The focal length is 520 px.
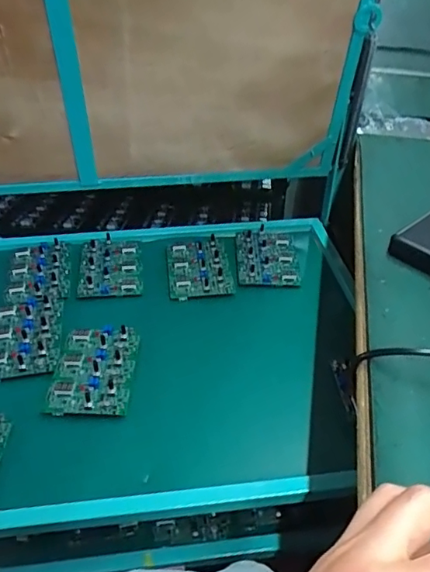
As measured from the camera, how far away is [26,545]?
24.45 inches

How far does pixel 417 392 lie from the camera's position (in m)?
0.455

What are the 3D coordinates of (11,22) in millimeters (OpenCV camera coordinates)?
(-263, -340, 648)

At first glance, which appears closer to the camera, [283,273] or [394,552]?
[394,552]

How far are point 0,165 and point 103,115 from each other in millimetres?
205

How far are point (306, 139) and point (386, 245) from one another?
305 mm

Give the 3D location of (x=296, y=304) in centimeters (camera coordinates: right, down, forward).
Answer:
(12.8, 3.0, 81.4)

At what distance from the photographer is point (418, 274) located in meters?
0.583

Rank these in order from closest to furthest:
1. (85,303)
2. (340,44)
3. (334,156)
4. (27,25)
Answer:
(27,25)
(340,44)
(85,303)
(334,156)

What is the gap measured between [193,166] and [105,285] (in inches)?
9.78

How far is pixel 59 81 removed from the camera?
27.02 inches

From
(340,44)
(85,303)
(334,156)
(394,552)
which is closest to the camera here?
(394,552)

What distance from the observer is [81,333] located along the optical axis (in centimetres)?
73.9

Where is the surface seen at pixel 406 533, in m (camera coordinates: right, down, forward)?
(0.083, 0.108, 0.230)

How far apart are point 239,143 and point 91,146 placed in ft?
0.786

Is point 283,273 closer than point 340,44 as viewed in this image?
No

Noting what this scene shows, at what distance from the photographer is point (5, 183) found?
853 mm

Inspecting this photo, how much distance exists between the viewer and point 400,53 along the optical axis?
4.006ft

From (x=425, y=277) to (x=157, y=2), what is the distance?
52.9 centimetres

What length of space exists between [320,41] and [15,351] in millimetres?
609

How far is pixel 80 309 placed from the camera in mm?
793

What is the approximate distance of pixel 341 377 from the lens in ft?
2.221

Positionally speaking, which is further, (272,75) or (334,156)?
(334,156)
